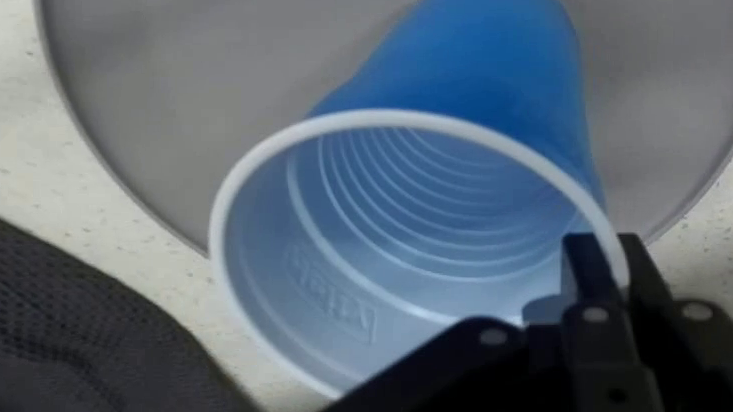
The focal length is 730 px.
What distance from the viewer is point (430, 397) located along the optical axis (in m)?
0.104

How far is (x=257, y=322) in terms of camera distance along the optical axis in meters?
0.179

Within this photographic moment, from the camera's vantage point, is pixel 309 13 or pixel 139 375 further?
pixel 139 375

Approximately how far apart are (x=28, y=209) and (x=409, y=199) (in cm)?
22.0

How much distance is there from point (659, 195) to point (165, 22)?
0.211 m

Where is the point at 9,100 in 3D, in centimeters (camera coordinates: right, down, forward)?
(-14.2, -4.3, 31.8)

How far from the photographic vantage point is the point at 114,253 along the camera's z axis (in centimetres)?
37.5

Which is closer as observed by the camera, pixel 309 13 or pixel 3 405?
pixel 309 13

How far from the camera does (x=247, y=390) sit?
0.443 m

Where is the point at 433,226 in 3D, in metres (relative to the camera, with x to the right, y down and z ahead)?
(0.020, 0.006, 0.212)

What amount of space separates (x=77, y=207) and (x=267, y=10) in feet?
0.473

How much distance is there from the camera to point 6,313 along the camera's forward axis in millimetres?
356

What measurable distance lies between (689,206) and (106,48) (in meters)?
0.241

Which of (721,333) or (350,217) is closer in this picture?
(721,333)

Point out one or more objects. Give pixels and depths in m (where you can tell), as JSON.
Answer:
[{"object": "dark gray cloth", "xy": [5, 314], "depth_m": 0.356}, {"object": "blue cup", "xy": [486, 63]}, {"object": "gray plate", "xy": [156, 14], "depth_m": 0.281}]

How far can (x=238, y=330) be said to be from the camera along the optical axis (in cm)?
40.7

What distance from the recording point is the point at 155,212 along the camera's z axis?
1.082 ft

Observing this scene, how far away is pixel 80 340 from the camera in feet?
1.268
